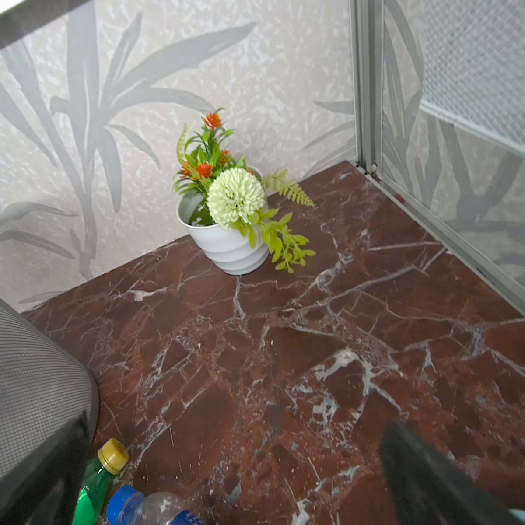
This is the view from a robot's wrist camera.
<question>Which of the two, the vase or the blue-capped bottle located at (132,509), is closer to the fingers of the gripper?</question>
<answer>the blue-capped bottle</answer>
<question>Is the green bottle located at (103,469) less than 140 millimeters from the gripper's fingertips? Yes or no?</question>
<answer>no</answer>
